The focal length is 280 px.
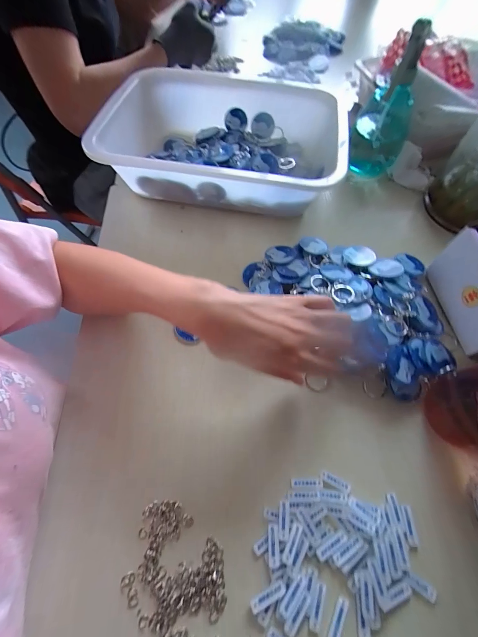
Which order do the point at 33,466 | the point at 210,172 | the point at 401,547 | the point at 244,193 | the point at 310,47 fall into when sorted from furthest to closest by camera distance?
the point at 310,47
the point at 244,193
the point at 210,172
the point at 401,547
the point at 33,466

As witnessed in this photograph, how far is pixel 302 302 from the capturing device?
0.256 m

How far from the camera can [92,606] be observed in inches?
8.62

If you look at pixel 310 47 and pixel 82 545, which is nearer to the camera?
pixel 82 545

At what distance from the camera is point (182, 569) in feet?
0.765

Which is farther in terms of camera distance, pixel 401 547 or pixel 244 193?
pixel 244 193

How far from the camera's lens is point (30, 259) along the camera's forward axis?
0.843 ft

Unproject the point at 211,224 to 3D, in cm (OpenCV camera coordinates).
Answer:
(-4.3, -15.0, 44.8)

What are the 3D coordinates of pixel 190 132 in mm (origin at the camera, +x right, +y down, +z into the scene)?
(-83, -321, 484)

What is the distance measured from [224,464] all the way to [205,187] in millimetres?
326

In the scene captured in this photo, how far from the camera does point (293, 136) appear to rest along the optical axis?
476 millimetres

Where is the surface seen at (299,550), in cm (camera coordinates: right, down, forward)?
(5.1, 19.5, 23.6)

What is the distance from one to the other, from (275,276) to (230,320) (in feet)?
0.446

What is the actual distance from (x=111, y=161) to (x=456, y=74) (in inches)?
21.31

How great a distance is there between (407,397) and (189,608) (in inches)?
10.68

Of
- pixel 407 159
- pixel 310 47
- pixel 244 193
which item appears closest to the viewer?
pixel 244 193

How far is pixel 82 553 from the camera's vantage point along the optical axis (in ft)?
0.778

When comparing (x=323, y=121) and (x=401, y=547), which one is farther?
(x=323, y=121)

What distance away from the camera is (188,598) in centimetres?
22.4

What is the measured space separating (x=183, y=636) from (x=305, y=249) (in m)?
0.392

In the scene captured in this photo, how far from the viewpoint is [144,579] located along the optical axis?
0.752ft

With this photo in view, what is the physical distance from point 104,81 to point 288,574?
0.686 m

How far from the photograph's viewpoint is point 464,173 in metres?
0.374
